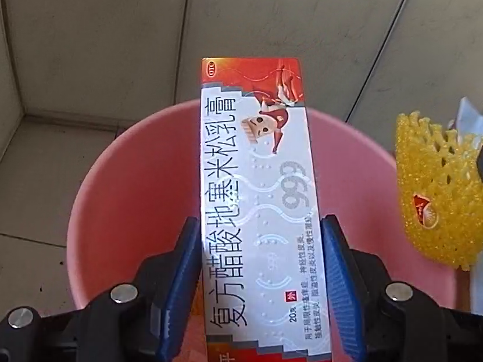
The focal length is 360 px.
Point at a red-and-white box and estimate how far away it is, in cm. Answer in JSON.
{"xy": [267, 320], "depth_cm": 10.0}
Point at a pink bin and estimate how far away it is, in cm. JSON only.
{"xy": [138, 194], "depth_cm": 22.3}
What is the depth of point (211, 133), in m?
0.125
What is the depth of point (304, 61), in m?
0.707
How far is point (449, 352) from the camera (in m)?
0.063
